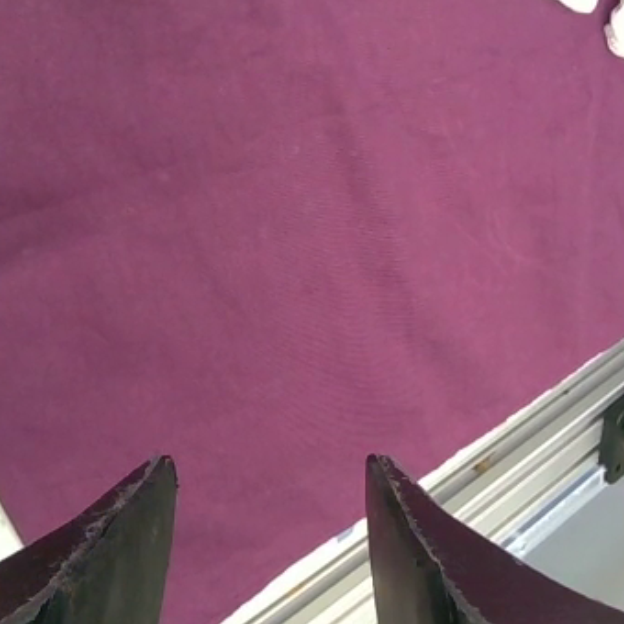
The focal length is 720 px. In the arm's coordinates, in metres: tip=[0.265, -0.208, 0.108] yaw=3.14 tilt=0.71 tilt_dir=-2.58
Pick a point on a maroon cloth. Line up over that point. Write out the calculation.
Maroon cloth: pixel (256, 189)
Spot straight below the gripper: (97, 304)
Gap right in the image: about 0.057 m
Gap up in the image: about 0.026 m
Image right, in the arm's axes = (cos(yaw), sin(yaw)) = (cos(3.14), sin(3.14)) = (-1.000, 0.002)
Image up, in the arm's axes = (-sin(yaw), cos(yaw)) = (-0.002, -1.000)
Move = gap right * image right + gap up * image up = 0.057 * (-1.000, 0.002) + 0.026 * (-0.002, -1.000) = (-0.057, -0.026) m
New position = tip + move = (0.265, -0.208) + (-0.057, -0.026) = (0.208, -0.234) m
Length of the move = sqrt((-0.057)^2 + (-0.026)^2) = 0.063 m
Lined up before the move (within 0.02 m)? 0.063 >= 0.02, so no
